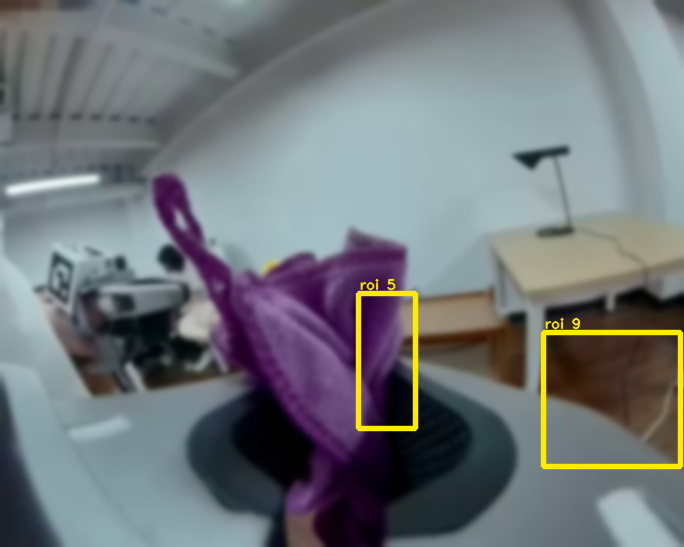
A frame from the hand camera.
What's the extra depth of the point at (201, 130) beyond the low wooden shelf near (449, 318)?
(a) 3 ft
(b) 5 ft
b
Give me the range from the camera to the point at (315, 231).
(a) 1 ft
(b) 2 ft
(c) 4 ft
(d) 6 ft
d
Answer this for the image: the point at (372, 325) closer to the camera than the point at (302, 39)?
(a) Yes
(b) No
a
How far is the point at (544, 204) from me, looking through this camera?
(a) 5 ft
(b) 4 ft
b
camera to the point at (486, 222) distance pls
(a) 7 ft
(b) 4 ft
b
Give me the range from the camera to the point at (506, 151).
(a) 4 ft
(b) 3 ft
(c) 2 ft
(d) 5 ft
a
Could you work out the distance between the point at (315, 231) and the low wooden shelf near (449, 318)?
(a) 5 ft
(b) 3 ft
a
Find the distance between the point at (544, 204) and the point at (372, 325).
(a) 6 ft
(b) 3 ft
a
